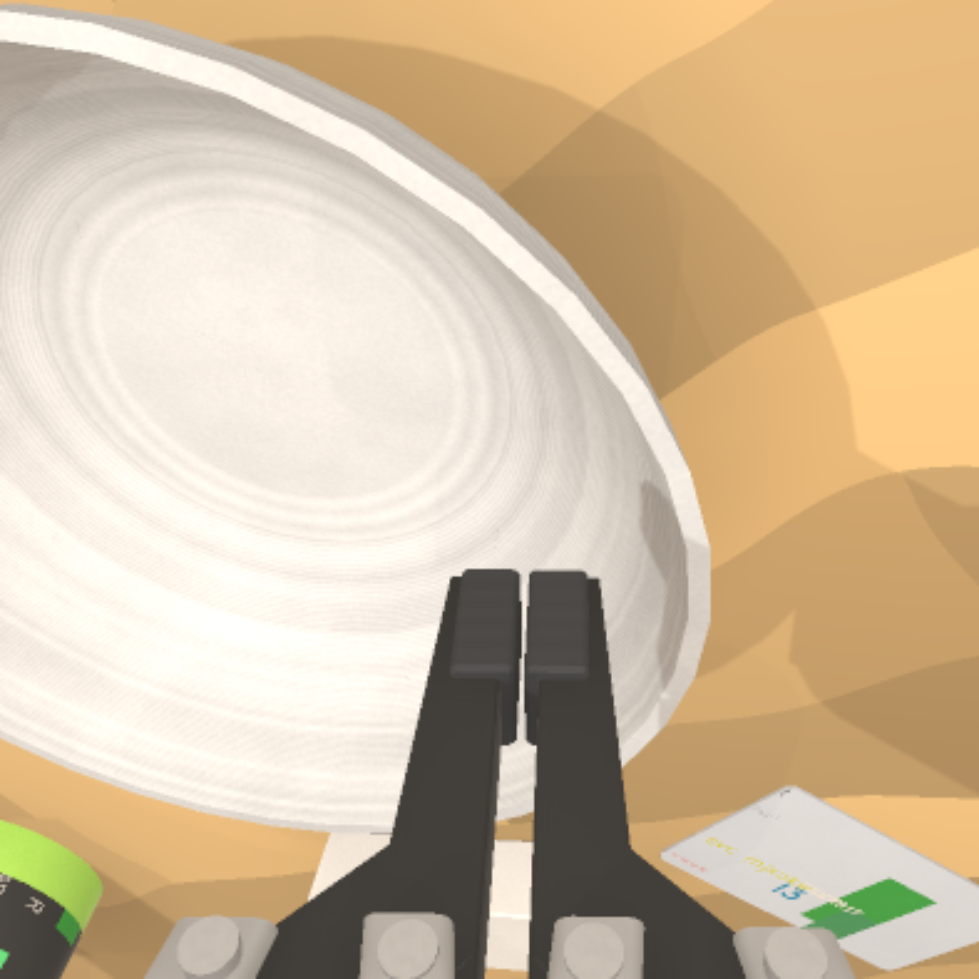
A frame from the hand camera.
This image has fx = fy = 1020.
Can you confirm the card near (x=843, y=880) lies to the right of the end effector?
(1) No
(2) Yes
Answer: 2
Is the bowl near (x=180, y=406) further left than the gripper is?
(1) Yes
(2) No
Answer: 1
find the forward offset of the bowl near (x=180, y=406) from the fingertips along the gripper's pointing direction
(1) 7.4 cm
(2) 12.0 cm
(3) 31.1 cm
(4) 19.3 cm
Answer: 1
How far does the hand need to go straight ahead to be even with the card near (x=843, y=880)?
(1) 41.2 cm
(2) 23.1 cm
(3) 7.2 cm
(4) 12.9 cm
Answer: 3
